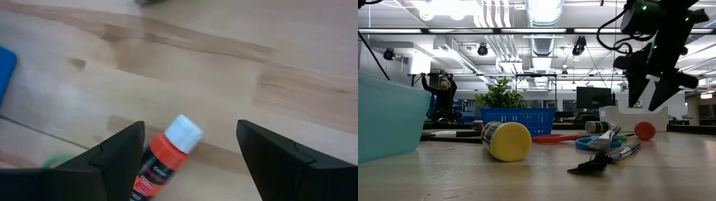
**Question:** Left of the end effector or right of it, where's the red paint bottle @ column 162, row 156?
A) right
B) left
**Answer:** B

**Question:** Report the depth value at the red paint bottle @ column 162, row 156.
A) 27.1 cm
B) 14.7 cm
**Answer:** B

